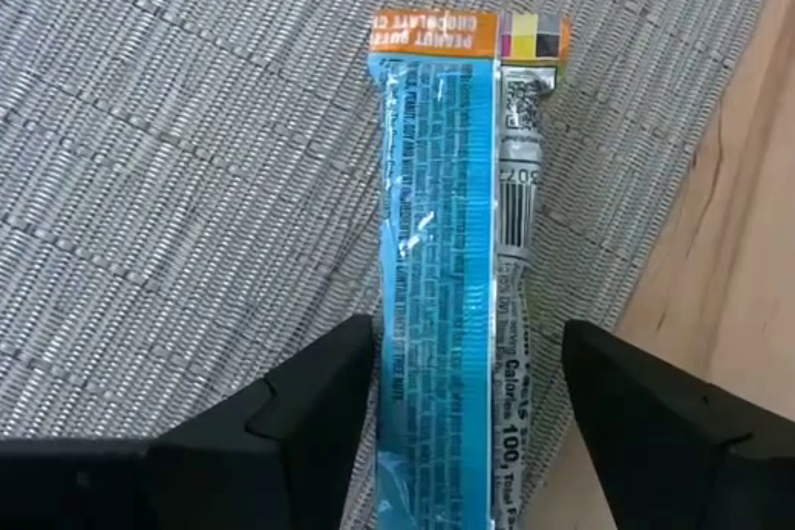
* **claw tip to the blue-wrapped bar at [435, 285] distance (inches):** 0.9
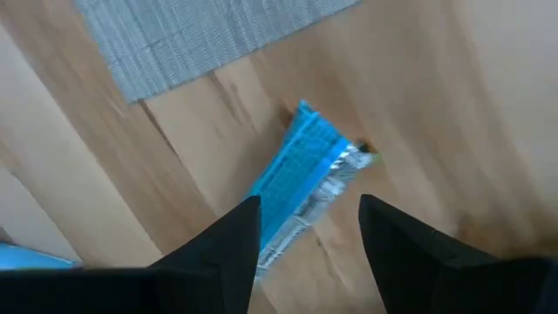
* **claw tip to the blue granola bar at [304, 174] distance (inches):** 0.6
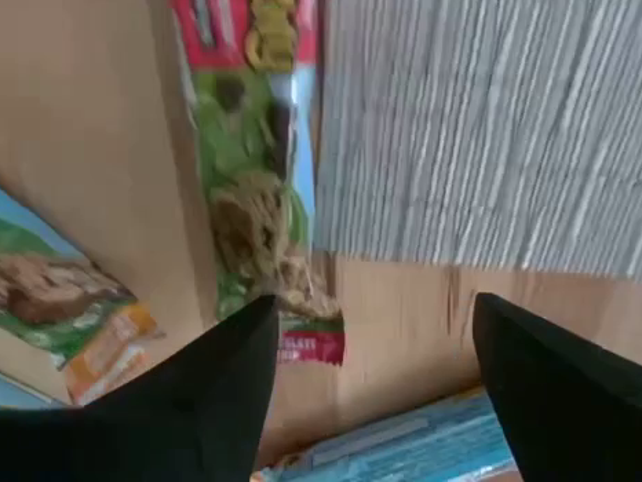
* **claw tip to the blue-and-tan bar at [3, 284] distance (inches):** 4.2
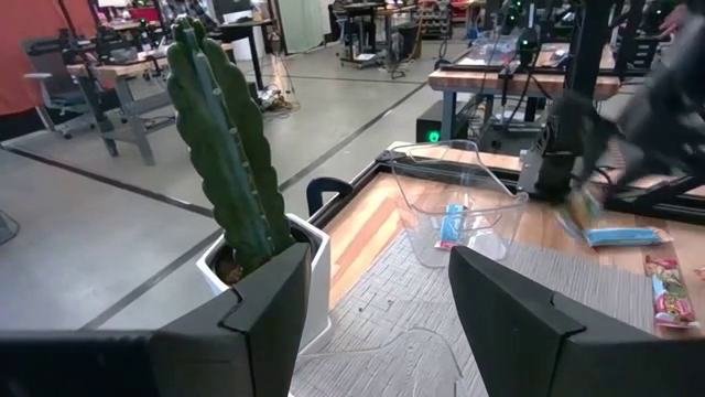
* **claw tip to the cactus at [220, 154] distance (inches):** 9.5
